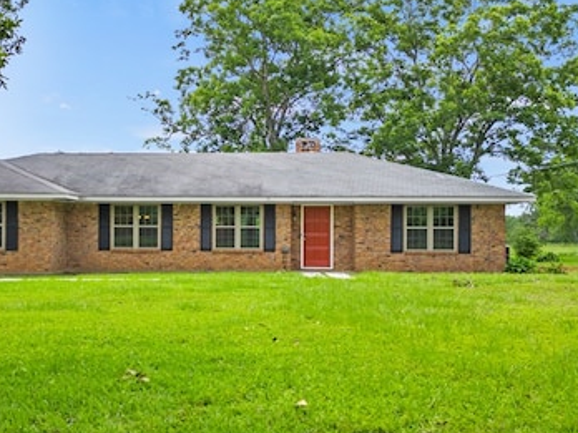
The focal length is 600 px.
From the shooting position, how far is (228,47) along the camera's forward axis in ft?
105

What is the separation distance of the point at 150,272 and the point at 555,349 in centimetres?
1247

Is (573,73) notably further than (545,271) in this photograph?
Yes

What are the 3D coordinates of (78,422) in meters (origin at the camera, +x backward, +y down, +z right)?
(-3.85, 1.38, -1.41)

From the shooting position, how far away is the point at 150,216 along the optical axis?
17520 millimetres

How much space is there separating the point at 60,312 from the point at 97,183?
10652 mm

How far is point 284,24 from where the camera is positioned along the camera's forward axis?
30.5 m

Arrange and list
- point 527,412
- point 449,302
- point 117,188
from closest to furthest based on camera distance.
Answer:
1. point 527,412
2. point 449,302
3. point 117,188

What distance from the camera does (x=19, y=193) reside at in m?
15.7

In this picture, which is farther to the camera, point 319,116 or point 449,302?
point 319,116

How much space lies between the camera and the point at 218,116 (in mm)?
32395

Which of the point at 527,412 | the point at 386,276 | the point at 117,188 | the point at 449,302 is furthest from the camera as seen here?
the point at 117,188

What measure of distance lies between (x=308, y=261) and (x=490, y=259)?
5.19 m

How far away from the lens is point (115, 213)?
17416 millimetres

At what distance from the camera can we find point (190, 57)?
32911 millimetres

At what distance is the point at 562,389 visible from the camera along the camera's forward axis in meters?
4.90

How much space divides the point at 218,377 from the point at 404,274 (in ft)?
36.3

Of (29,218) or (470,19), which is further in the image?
(470,19)

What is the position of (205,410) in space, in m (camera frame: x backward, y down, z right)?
(-4.15, 1.37, -0.59)

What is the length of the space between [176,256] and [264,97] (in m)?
16.5

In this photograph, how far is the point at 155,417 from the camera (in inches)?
157

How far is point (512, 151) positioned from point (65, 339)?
2833cm

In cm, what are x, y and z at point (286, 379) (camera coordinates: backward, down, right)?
(-493, 134, -3)
